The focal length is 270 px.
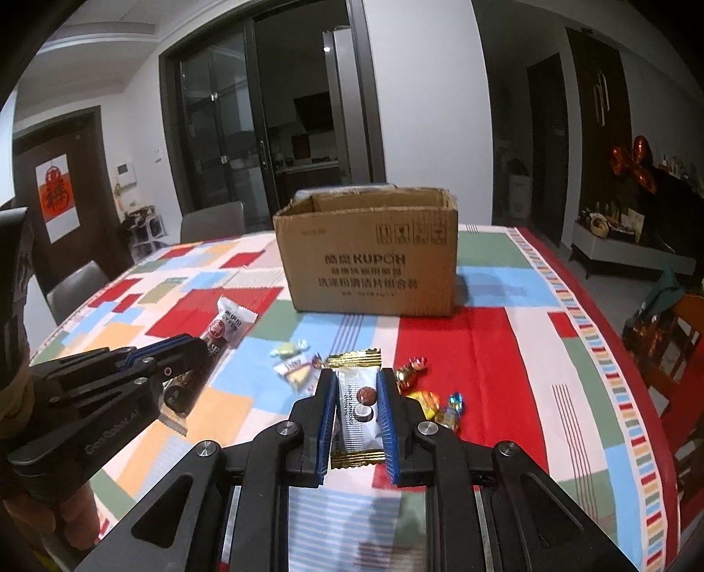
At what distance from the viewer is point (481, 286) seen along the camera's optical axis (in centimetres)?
42.1

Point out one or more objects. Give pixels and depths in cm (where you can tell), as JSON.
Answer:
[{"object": "wooden chair", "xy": [673, 348]}, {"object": "white snack packet", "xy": [359, 405], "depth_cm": 11.0}]

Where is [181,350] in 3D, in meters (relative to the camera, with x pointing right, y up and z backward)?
(-0.101, -0.027, -0.131)

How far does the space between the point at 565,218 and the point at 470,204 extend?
164.2 cm

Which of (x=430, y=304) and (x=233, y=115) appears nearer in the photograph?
(x=430, y=304)

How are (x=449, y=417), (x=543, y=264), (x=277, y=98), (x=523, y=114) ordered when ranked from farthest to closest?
1. (x=277, y=98)
2. (x=523, y=114)
3. (x=543, y=264)
4. (x=449, y=417)

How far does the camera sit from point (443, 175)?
1288 millimetres

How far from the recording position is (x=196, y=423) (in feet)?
0.813

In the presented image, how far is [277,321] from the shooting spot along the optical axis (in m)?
0.400

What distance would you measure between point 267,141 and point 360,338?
1640mm

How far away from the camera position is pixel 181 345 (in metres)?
0.133

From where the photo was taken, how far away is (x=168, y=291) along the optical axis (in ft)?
1.851

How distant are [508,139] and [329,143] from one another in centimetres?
247.3

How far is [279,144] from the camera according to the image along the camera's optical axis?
3.437m

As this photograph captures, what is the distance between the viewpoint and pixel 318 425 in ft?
0.268

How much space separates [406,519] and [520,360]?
0.721 feet

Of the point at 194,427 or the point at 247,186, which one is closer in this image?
the point at 194,427

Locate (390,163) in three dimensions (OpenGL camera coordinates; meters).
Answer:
(0.185, 0.752, -1.316)
